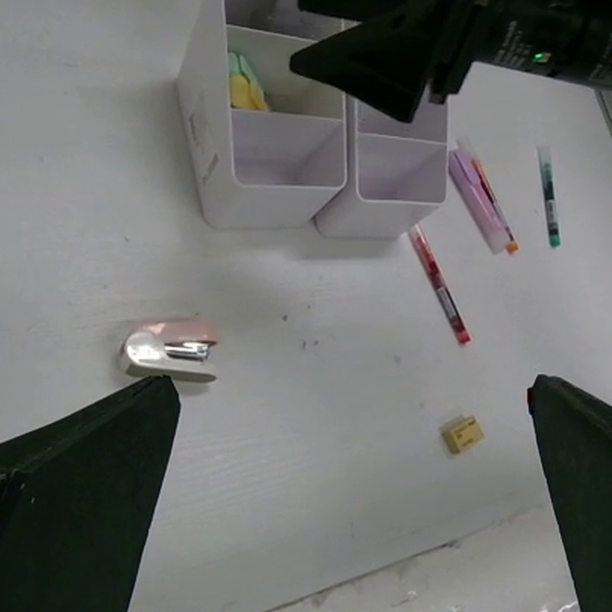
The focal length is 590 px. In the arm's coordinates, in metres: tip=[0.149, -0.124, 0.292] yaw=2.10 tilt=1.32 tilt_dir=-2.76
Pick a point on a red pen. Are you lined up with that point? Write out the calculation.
Red pen: at (418, 238)
Going straight down, the gripper lands at: (146, 500)
Offset right in the image ≈ 0.218 m
Offset up in the image ≈ 0.257 m
Image right, in the arm's axes = (cos(yaw), sin(yaw)) = (cos(2.10), sin(2.10)) = (-0.505, 0.863)
Image up, in the arm's axes = (-sin(yaw), cos(yaw)) = (-0.863, -0.505)
Move = offset right × image right + offset up × image up = 0.218 × (-0.505, 0.863) + 0.257 × (-0.863, -0.505) = (-0.332, 0.058) m
Target = tip + move = (0.149, -0.124) + (-0.332, 0.058) = (-0.183, -0.066) m
Distance to move = √((-0.332)² + 0.058²) = 0.337 m
Lined up (within 0.02 m)? 0.337 ≥ 0.02, so no
